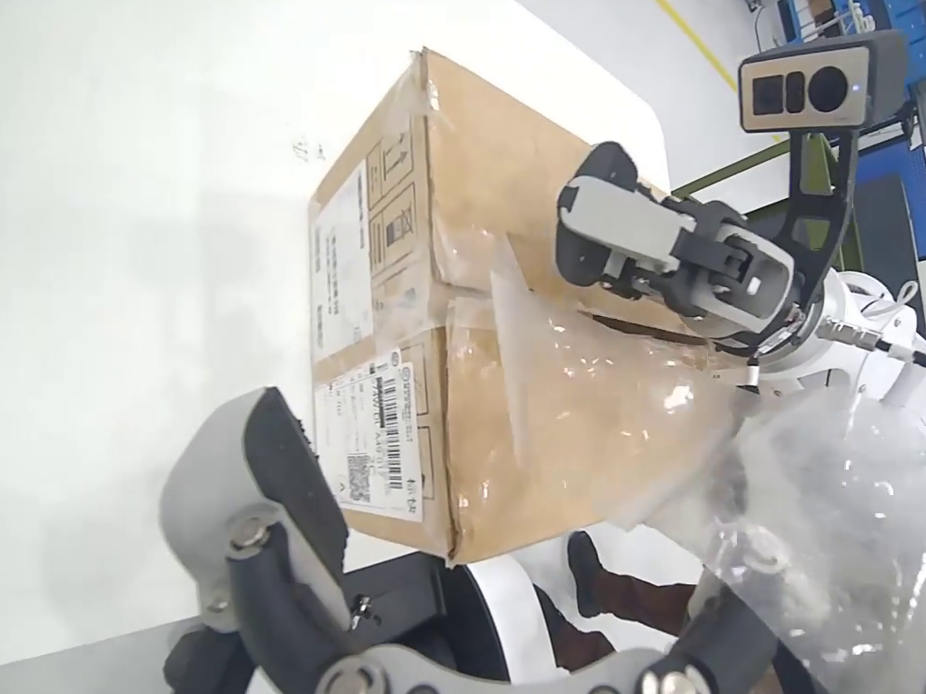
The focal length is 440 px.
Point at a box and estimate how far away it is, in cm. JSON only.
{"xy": [450, 168], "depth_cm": 20.7}
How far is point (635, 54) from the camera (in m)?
2.083
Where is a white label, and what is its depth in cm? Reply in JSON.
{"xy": [365, 415], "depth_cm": 24.1}
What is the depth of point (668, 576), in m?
1.733
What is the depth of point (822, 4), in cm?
389.6
